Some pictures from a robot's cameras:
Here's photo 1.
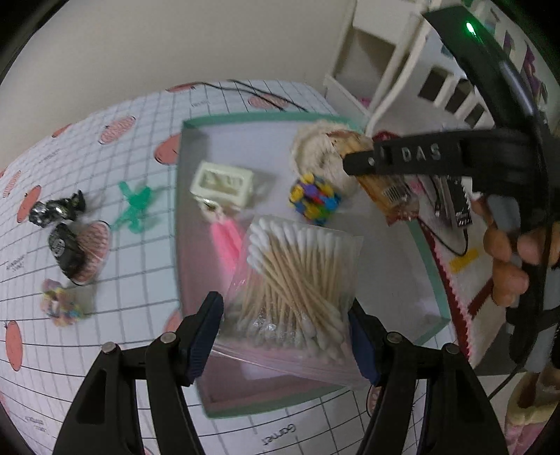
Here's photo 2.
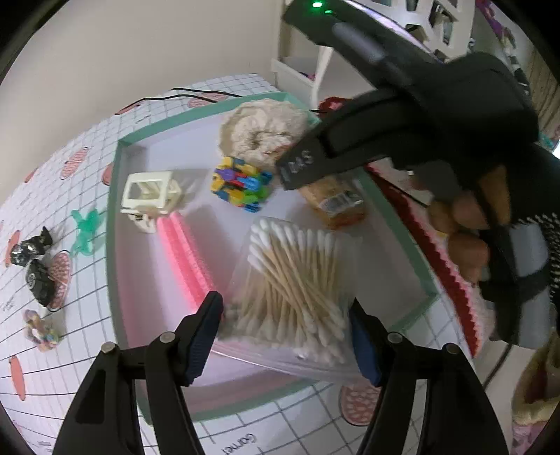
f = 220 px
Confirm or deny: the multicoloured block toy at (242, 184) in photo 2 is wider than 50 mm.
no
